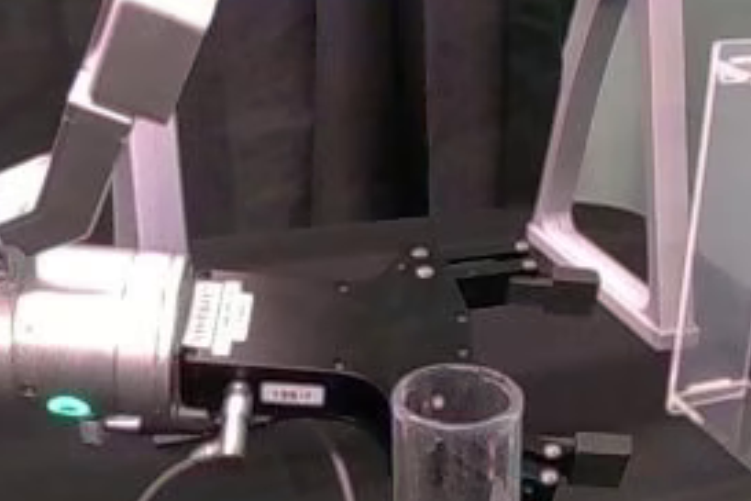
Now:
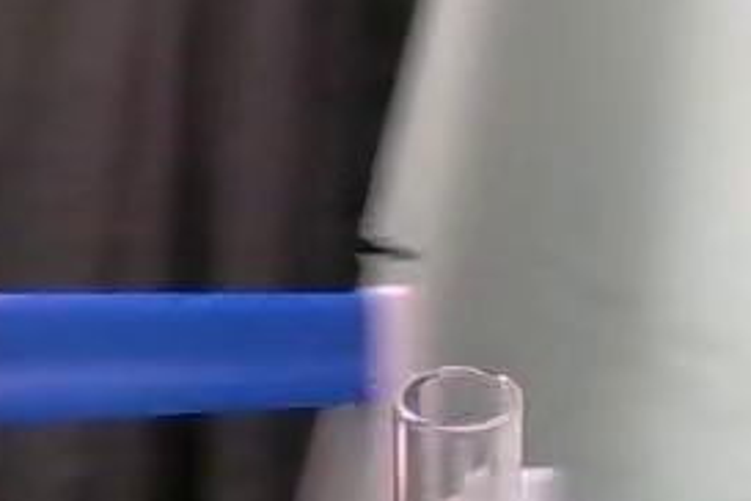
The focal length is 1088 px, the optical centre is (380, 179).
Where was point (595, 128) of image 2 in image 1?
out of view
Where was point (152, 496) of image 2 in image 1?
[366, 174]
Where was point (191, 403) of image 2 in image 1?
out of view
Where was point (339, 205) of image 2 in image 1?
out of view
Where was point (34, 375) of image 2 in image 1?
out of view
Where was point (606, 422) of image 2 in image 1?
out of view
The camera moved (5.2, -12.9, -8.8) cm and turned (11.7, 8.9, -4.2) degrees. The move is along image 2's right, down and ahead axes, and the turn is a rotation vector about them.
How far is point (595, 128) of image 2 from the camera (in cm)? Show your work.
Match in image 1: out of view, so can't triangulate
Depth by eye ≈ 115.7 cm
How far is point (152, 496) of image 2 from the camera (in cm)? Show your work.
Match in image 1: (366, 174)
Lens distortion: small
Corrected for the turn = (366, 174) rotated by (-11.7, -8.9, 4.2) degrees = (185, 393)
Shift in y = 393 − 496 = -103 px
Pixels from centre = 393 − 179 = 214 px
Depth = (focal length × move down − pixels from centre × move ahead) ÷ shift = (1088 × (-12.9) − 214 × (-8.8)) ÷ (-103) = (-14035.2 − (-1883.2)) ÷ (-103) = -12152 ÷ (-103) = 118.0 cm
